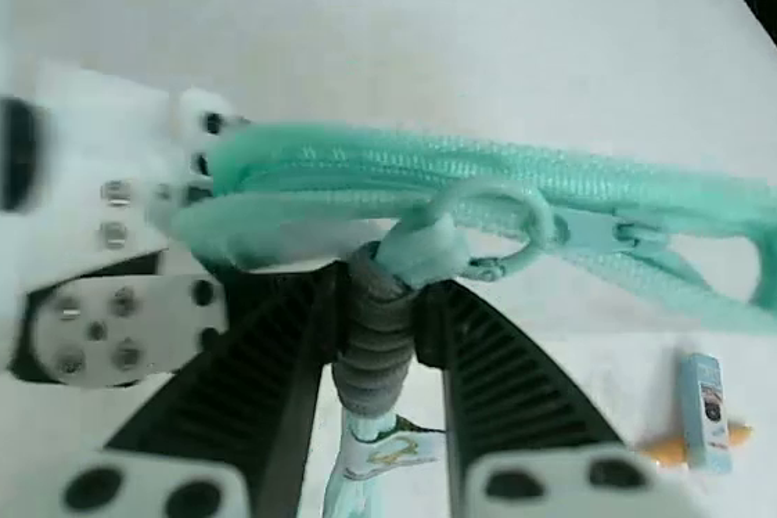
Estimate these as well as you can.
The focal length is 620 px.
the light blue eraser near (x=705, y=431) end-to-end length (millimetres): 59
